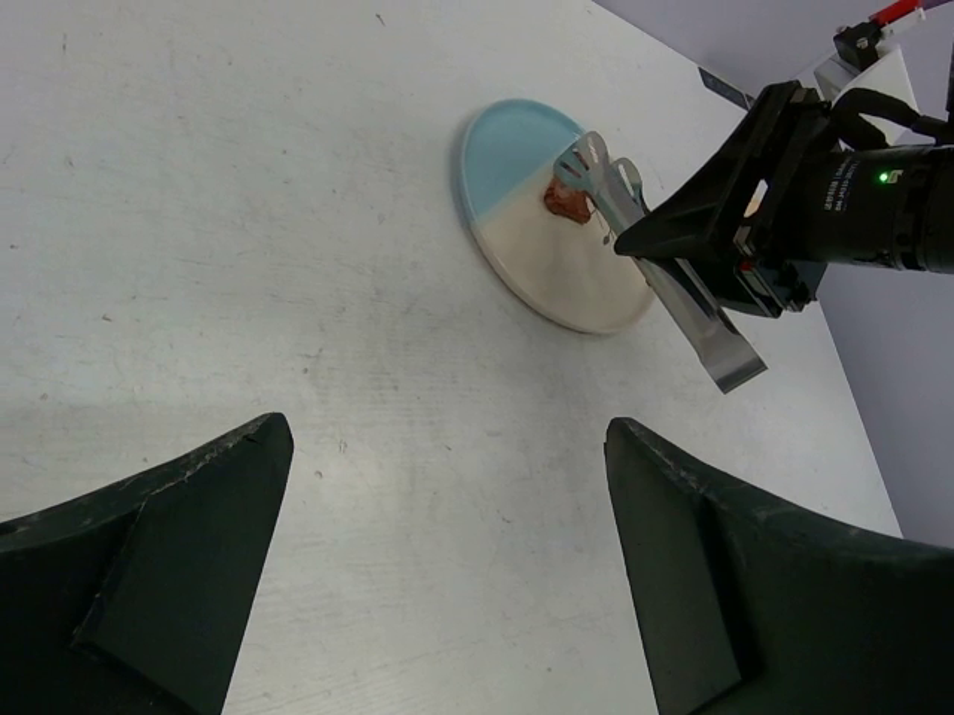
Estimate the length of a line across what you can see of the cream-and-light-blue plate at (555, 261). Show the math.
Actual span ≈ 19.9 cm
Edges: (494, 104), (591, 333)
Apparent span = √((591 − 494)² + (333 − 104)²) = 249 px
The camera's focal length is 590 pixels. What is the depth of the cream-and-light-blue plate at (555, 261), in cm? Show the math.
Depth = focal length × actual span ÷ apparent span = 590 × 19.9 ÷ 249 = 47.2 cm
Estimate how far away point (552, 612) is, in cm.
35.1
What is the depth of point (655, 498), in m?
0.109
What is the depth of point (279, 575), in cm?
27.2
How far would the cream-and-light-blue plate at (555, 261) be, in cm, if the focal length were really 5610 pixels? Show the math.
Depth = focal length × actual span ÷ apparent span = 5610 × 19.9 ÷ 249 = 448.3 cm
